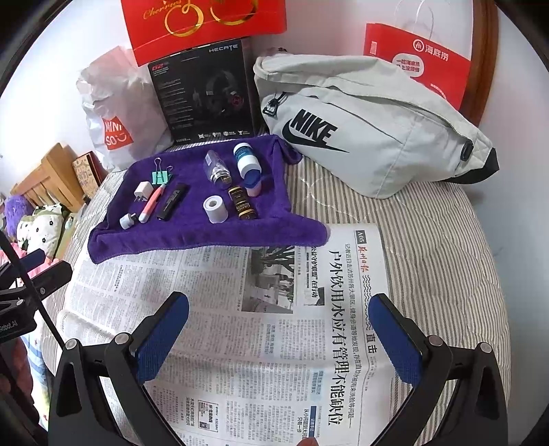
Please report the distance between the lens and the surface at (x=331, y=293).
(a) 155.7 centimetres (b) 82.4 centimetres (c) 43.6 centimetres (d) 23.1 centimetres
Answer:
d
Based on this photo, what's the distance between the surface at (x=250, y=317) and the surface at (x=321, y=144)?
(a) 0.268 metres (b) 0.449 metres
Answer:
a
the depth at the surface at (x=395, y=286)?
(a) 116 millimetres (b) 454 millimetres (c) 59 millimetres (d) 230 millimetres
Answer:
d
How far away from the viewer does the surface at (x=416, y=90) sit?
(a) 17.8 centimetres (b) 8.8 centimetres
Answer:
a
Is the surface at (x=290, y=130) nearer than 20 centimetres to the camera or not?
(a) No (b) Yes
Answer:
a
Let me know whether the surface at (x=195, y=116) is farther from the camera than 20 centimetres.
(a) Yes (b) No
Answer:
a
